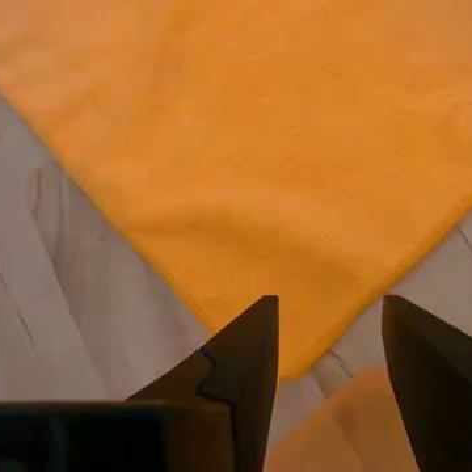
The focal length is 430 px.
* **the orange cloth near 283,133 lateral offset from jaws:** Left by 1.8 cm
* **the orange cloth near 283,133 ahead of fingertips along the tool axis:** 12.9 cm
* **EE vertical move in image to aim at the orange cloth near 283,133:** Up
